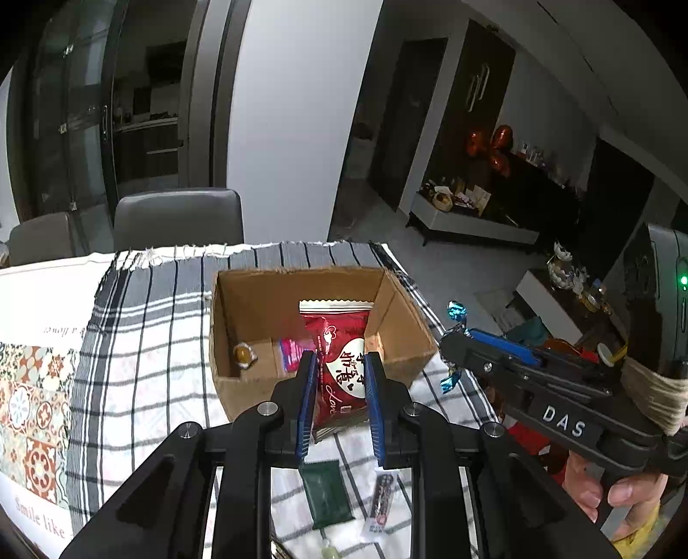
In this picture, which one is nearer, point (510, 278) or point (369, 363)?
point (369, 363)

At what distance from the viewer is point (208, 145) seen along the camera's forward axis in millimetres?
1093

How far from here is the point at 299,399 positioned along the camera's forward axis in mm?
84

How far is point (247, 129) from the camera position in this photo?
104.4 cm

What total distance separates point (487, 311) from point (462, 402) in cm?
172.5

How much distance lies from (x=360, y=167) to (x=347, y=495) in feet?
11.765

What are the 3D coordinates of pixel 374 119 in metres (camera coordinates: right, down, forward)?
(0.409, -2.113, 3.044)

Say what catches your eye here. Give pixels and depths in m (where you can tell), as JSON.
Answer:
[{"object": "small pale candy", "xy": [328, 552]}, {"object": "red packet", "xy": [341, 366], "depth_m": 0.112}, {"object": "green packet", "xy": [327, 493], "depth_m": 0.240}, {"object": "gold candy", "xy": [242, 356], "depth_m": 0.359}, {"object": "slim stick packet", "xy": [379, 502], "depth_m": 0.236}, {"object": "checked cloth", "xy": [140, 344], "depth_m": 0.336}]

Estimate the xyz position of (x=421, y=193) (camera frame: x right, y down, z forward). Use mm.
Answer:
(731, -820, 2355)

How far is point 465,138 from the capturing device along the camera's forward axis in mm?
2091

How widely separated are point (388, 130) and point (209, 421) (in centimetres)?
338.6

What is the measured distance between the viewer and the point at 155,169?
2375mm

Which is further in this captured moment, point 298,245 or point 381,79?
point 381,79

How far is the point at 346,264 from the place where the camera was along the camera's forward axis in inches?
24.54

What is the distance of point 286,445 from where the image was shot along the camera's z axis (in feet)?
0.210

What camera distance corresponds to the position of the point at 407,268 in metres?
2.030

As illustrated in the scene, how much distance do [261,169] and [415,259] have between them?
1436 mm

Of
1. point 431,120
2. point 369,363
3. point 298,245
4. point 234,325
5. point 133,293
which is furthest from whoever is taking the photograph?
point 431,120
